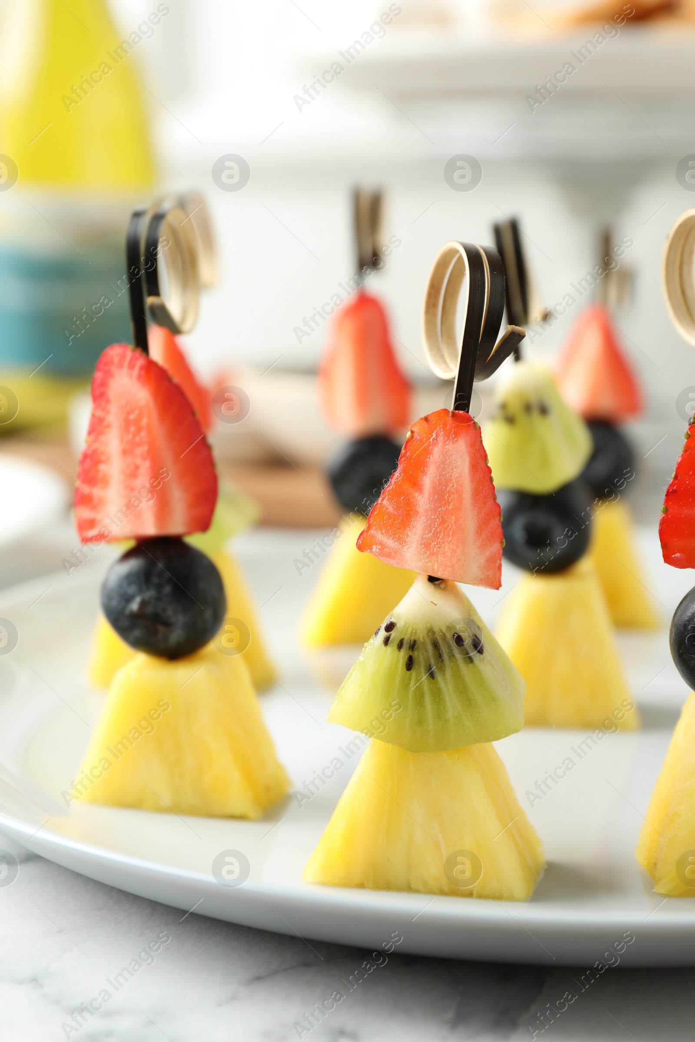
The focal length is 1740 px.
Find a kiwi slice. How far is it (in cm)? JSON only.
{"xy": [432, 675], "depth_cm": 24.4}
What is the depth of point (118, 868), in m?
0.23
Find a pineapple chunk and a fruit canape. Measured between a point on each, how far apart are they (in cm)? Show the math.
Pineapple chunk: pixel (430, 826), depth ≈ 24.4 cm
Fruit canape: pixel (435, 649), depth ≈ 24.5 cm
Gap across the image ≈ 2.5 cm
Depth gap = 24.5 − 24.4 = 0.1 cm
Straight-line distance = √(gap across the image² + depth gap²) = √(2.5² + 0.1²) = 2.5 cm
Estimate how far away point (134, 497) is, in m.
0.27
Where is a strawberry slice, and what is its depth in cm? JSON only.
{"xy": [142, 454], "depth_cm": 27.0}
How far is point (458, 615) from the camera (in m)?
0.25
